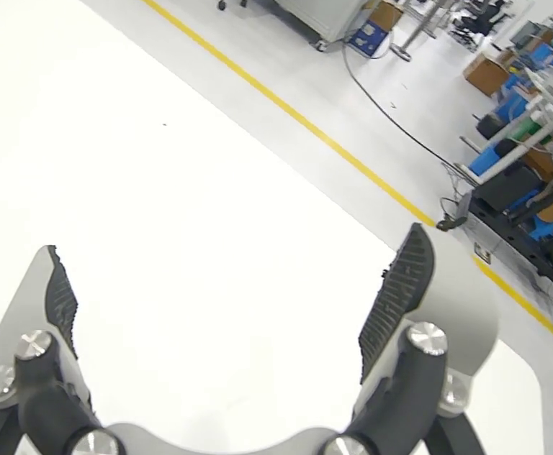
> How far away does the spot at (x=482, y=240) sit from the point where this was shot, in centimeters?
231.8 centimeters.
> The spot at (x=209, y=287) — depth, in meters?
0.295 meters.
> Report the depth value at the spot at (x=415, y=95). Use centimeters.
365.5 centimeters.
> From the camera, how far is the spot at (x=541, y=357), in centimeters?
189.5 centimeters.
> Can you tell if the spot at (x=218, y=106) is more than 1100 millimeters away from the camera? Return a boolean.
True
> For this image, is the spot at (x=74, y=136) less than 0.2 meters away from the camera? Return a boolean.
False
